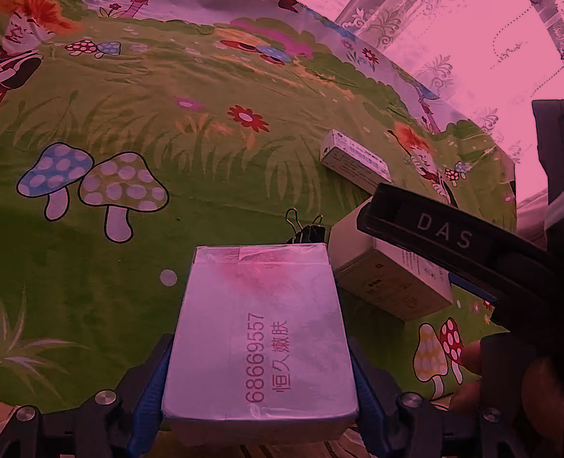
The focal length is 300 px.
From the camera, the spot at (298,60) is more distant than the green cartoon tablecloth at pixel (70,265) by 28.7 centimetres.
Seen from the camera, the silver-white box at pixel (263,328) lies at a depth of 10.1 centimetres.
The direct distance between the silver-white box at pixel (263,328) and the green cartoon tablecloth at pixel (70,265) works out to 11.1 centimetres.
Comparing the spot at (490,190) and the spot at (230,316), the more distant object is the spot at (490,190).
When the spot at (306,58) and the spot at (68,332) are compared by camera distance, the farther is the spot at (306,58).
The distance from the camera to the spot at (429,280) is 19.6 centimetres.
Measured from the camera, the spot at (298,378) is 8.7 centimetres away.
